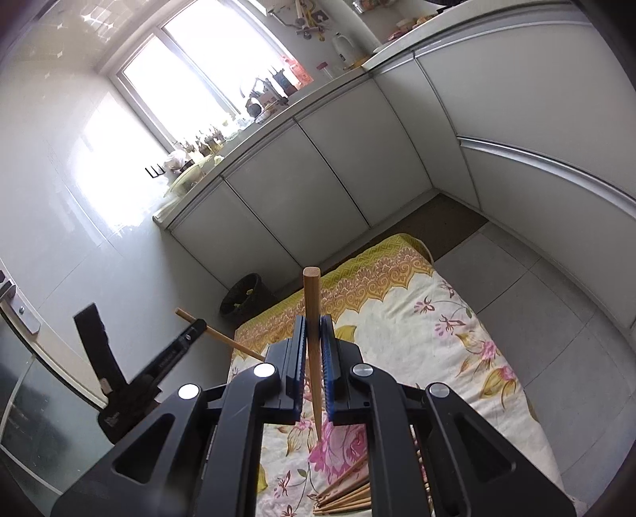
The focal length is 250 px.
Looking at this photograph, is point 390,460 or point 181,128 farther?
point 181,128

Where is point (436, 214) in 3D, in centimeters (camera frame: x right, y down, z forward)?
(60.9, -24.1, 109.0)

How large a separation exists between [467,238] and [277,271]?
92.7 cm

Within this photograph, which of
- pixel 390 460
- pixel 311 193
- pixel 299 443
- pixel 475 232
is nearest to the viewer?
pixel 390 460

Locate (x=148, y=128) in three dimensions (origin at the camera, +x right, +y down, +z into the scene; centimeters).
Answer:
(-123.3, -101.1, 132.1)

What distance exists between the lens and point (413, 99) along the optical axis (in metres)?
0.702

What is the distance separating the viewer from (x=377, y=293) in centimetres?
54.9

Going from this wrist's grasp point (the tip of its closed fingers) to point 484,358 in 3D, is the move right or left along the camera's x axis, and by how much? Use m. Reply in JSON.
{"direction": "right", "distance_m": 0.264}

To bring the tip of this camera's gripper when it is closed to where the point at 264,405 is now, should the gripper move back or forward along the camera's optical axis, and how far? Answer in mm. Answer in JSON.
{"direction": "back", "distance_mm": 65}

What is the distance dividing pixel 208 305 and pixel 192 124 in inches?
50.83

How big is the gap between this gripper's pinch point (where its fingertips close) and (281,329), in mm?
554

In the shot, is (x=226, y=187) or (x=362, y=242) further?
(x=362, y=242)

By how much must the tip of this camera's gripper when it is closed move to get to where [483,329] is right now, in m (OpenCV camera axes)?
(0.291, 0.076, 0.206)

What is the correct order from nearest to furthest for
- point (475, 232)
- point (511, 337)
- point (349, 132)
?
point (511, 337), point (475, 232), point (349, 132)

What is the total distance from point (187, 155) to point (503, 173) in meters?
1.738

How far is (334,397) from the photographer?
2.69 inches

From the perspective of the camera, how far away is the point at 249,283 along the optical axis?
1194 millimetres

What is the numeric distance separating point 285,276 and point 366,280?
0.746 meters

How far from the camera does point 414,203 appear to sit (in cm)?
116.8

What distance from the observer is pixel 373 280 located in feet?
1.919

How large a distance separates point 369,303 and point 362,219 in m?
0.713

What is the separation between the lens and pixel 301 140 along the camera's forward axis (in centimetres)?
95.4

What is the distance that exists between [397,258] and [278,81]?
1369mm

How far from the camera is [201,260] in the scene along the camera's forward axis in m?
1.178

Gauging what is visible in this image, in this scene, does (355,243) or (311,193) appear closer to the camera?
(311,193)

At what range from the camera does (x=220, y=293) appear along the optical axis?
120.2 cm

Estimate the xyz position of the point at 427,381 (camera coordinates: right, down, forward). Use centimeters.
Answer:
(18.4, 19.2, 33.4)
